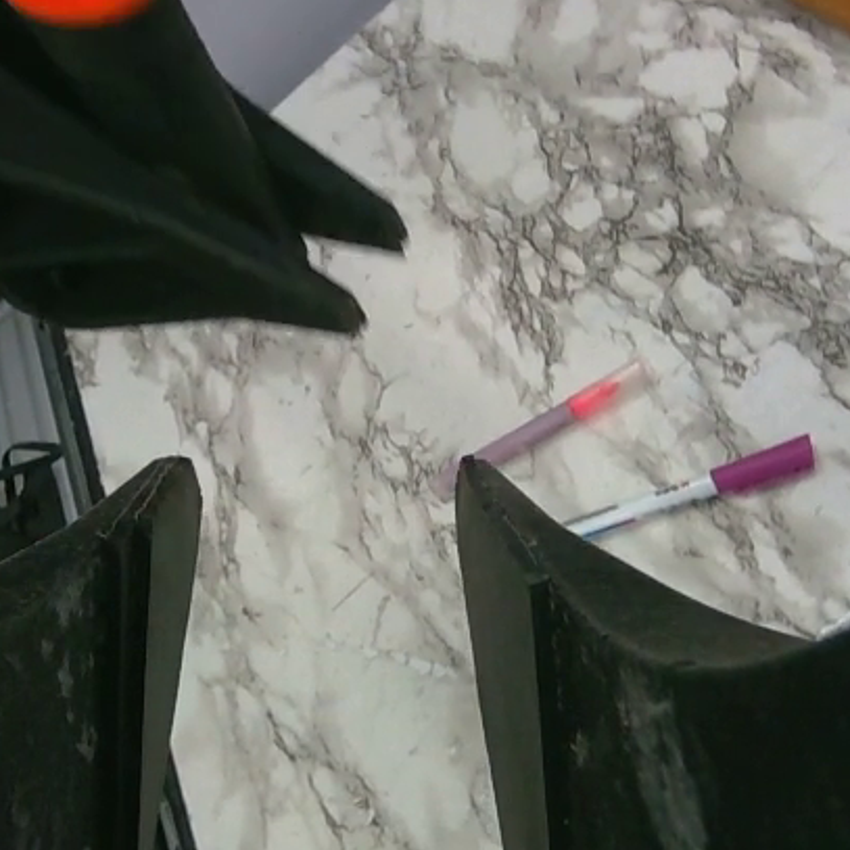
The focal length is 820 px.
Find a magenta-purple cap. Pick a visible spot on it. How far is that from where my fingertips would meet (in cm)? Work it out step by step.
Where the fingertips would meet: pixel (323, 479), depth ≈ 14.9 cm
Magenta-purple cap: pixel (782, 460), depth ≈ 33.3 cm
Forward = object depth − fingertip depth = 33.3 − 14.9 = 18.4 cm
Right of the fingertips ≈ 18.1 cm
Down from the fingertips ≈ 1.7 cm
Distance = √(forward² + right² + down²) = √(18.4² + 18.1² + 1.7²) = 25.9 cm
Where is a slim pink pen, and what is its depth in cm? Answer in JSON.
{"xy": [587, 402], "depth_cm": 39.5}
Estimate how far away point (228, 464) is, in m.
0.516
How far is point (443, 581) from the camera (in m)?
0.403
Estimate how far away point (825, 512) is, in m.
0.326
